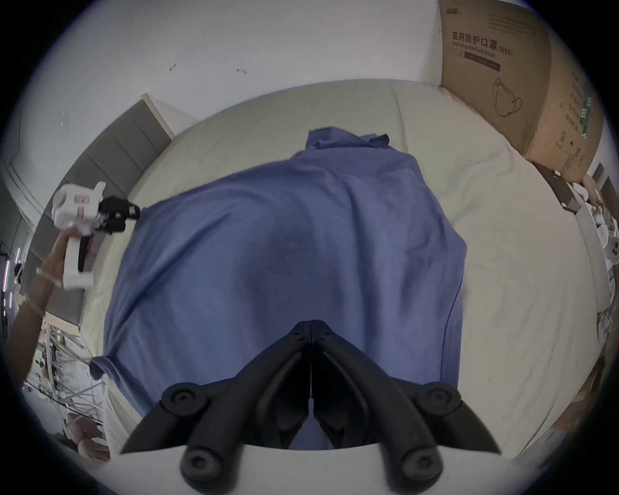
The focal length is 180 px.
How far is the point at (434, 111) from me, looking through this camera?
Answer:
12.5 in
Please report the distance between the lens and the point at (406, 100).
Answer:
14.4 in
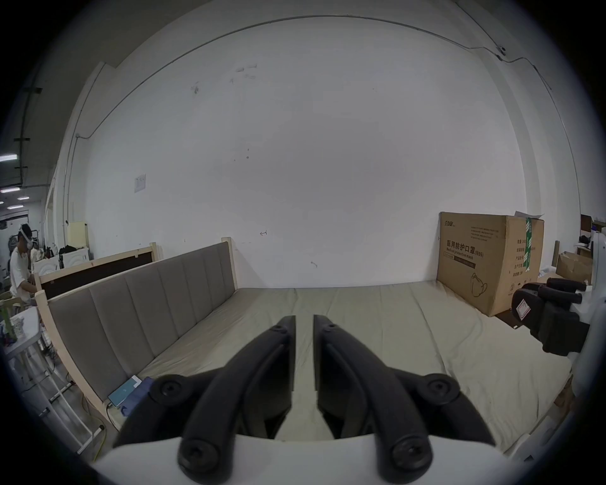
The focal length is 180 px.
How far is the point at (423, 165) from me, looking through this camera?
Answer:
39.2 in
Please report the distance between the lens and the point at (216, 233).
Answer:
48.4 in
